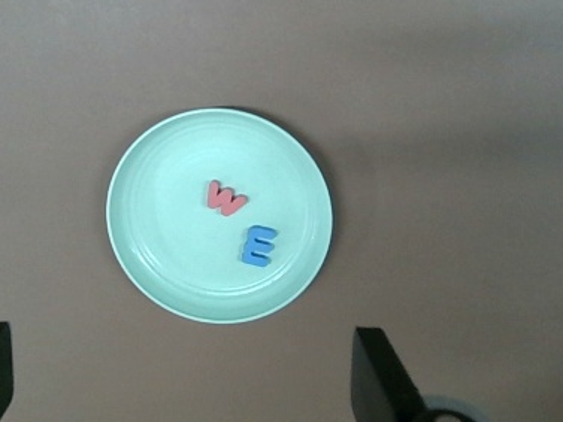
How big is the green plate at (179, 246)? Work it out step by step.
Real span ≈ 20.0 cm
Opposite edges: (106, 216), (330, 216)
Span in pixels = 330 - 106 = 224 px
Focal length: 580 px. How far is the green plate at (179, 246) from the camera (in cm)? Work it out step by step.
Distance from the camera = focal length · real span / span in pixels = 580 · 20.0 / 224 = 51.8 cm
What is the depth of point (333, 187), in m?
0.521
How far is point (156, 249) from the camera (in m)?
0.543
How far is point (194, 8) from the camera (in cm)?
50.2
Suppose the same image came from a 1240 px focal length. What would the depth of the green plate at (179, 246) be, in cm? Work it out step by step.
Distance from the camera = focal length · real span / span in pixels = 1240 · 20.0 / 224 = 110.7 cm
